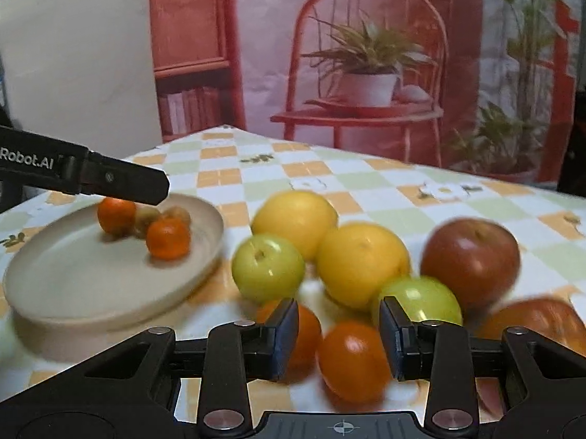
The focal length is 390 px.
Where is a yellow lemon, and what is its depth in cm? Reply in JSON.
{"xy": [361, 255], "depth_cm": 22.3}
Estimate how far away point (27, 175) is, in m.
0.105
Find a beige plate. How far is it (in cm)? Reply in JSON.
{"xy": [80, 279], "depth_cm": 26.0}
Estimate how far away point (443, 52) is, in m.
0.944
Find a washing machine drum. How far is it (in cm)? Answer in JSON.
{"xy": [5, 192], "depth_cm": 87.0}
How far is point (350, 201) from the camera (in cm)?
40.5
